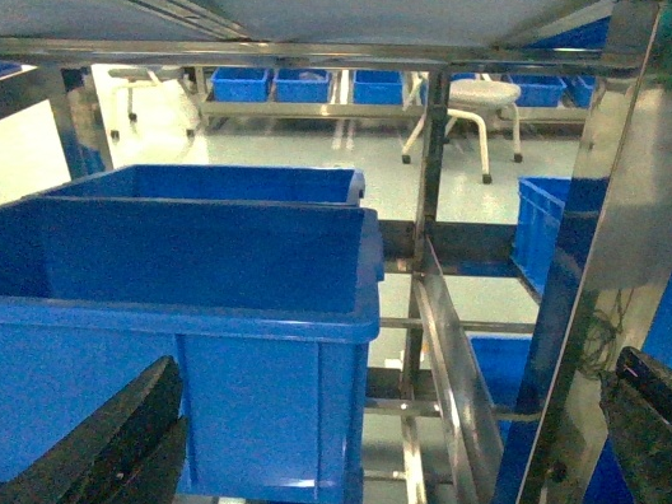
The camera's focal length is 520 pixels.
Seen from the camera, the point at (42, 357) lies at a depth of 0.38 metres.
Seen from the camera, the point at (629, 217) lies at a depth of 0.21 metres.
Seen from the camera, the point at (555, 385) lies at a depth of 0.26 metres.
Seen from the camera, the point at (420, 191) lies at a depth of 1.00 metres.
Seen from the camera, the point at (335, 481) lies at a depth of 0.40 metres.
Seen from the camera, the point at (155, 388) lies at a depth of 0.09 metres.
